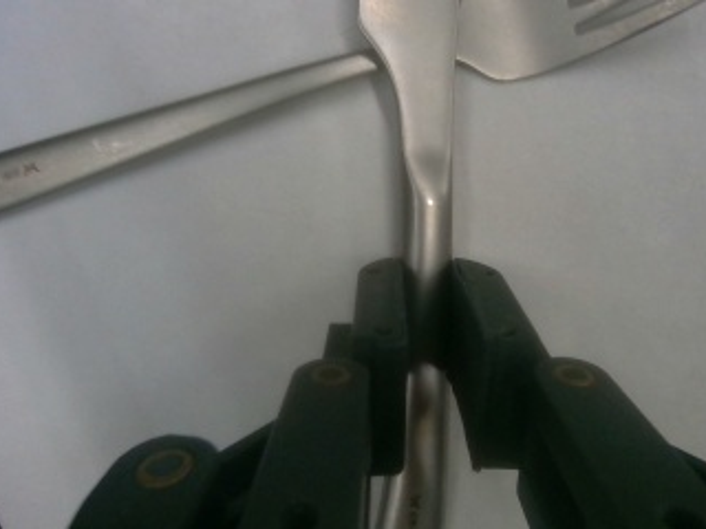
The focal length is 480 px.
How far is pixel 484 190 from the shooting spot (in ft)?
0.355

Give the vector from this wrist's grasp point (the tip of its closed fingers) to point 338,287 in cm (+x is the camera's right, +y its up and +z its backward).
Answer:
(-1.9, 0.1, -0.1)

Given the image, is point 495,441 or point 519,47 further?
point 519,47

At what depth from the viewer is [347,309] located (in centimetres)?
11.2

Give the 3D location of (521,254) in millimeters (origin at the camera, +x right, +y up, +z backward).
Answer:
(39, 2, -109)

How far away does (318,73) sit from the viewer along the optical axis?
0.106m

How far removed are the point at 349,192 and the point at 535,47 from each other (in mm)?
52

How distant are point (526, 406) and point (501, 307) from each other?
16 millimetres

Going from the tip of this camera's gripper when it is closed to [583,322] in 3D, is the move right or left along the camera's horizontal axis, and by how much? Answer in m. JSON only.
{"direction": "right", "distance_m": 0.038}

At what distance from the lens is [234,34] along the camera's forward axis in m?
0.108

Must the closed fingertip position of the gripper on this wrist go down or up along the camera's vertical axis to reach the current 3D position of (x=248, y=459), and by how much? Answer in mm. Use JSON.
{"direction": "down", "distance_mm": 19}

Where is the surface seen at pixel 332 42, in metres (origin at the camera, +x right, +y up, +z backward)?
(-0.005, 0.049, -0.107)

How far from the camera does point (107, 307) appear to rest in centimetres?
11.6

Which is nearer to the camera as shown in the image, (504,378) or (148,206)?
(504,378)

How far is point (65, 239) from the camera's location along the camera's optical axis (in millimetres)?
115

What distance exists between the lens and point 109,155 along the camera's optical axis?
0.111 m

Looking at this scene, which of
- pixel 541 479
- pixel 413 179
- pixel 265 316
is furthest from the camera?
pixel 265 316

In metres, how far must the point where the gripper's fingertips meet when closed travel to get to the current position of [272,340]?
0.037

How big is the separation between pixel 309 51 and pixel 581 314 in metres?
0.087

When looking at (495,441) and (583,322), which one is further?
(583,322)

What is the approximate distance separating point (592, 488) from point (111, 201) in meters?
0.110

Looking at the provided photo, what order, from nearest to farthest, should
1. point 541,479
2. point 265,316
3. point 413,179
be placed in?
point 541,479
point 413,179
point 265,316

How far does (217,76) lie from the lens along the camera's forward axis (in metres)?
0.109

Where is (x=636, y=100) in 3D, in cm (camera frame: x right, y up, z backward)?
(6.4, 3.7, -10.4)

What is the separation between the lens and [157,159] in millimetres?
111

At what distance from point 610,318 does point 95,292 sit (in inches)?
4.76

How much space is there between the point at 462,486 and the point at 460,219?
60mm
